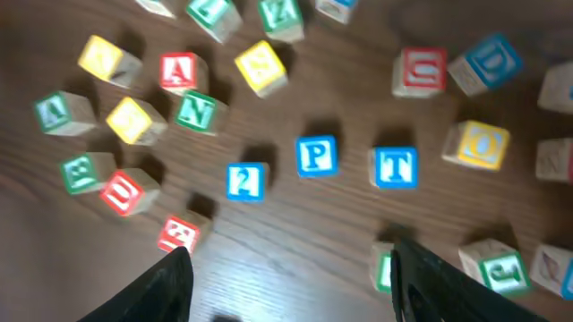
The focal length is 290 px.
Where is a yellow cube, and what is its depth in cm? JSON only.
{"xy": [260, 63], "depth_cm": 23.1}
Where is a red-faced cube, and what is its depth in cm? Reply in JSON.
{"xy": [421, 67], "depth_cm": 21.7}
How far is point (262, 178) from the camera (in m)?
0.232
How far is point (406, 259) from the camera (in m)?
0.082
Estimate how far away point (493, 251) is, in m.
0.219
